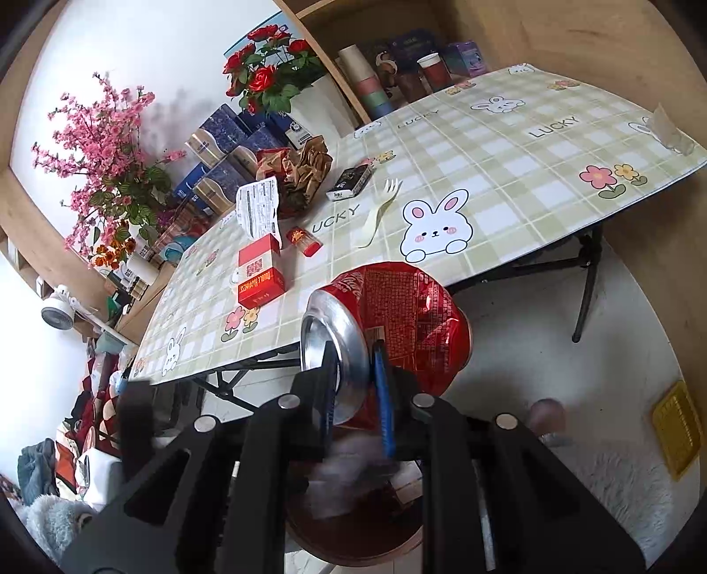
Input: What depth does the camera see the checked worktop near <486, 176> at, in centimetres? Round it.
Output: It's about 26 centimetres away.
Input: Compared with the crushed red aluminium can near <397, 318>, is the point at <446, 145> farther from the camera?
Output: Yes.
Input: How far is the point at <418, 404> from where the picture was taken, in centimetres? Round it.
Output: Around 7 centimetres.
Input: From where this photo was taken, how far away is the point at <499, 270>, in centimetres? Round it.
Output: 19 centimetres from the camera.
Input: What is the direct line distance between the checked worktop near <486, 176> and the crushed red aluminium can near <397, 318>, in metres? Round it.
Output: They're about 0.21 metres apart.
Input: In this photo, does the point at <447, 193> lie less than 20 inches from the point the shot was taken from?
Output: Yes.
